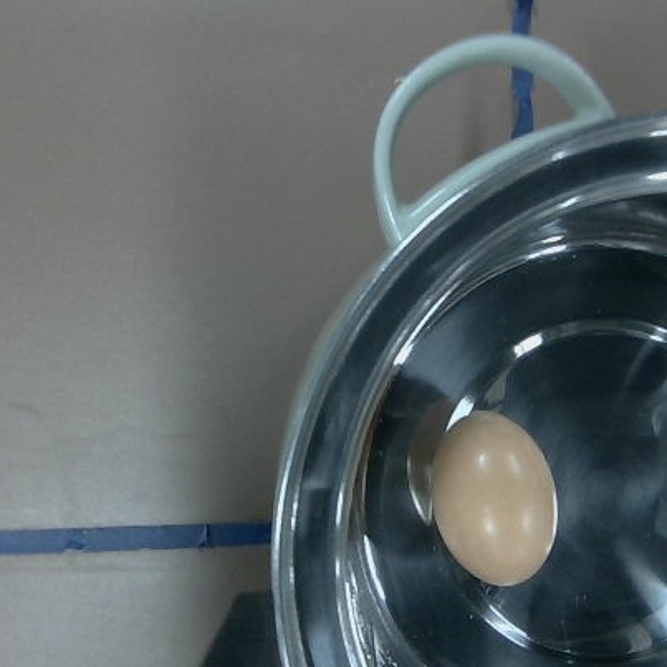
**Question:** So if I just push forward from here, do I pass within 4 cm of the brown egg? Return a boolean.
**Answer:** True

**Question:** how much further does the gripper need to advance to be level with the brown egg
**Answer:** Approximately 10.8 cm

